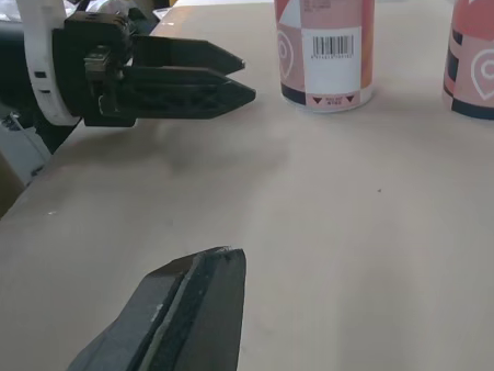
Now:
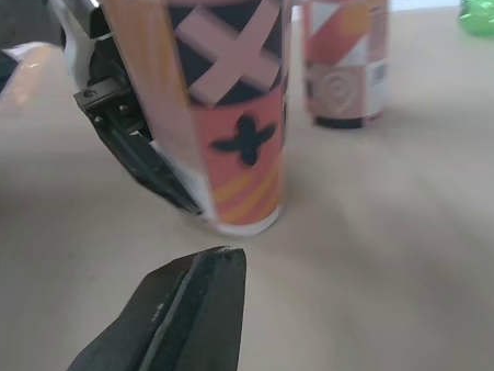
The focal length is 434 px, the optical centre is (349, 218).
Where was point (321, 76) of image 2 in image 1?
[472, 52]
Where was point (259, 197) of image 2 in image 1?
moved
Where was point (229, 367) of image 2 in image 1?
on the gripper
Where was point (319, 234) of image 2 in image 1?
[450, 243]
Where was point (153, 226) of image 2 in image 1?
[260, 201]
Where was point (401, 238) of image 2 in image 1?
out of view
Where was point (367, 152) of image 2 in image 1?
out of view
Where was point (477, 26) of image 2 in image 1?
out of view
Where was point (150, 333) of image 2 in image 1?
on the gripper
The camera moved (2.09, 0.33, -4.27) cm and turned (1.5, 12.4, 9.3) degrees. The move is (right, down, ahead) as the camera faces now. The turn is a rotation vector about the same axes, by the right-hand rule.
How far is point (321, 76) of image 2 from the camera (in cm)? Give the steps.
Match in image 1: (472, 52)
Lens distortion: small
With the camera's turn undone = (472, 52) rotated by (-1.5, -12.4, -9.3) degrees = (349, 60)
Shift in x = 349 − 321 = 28 px
Pixels from centre = 349 − 349 = 0 px
Depth = (focal length × move right − pixels from centre × move ahead) ÷ shift = (434 × 2.09 − 0 × (-4.27)) ÷ 28 = (907.06 − 0) ÷ 28 = 907.06 ÷ 28 = 32.4 cm
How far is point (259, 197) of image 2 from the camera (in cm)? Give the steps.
Match in image 1: it moved, so can't triangulate
Depth ≈ 22.0 cm
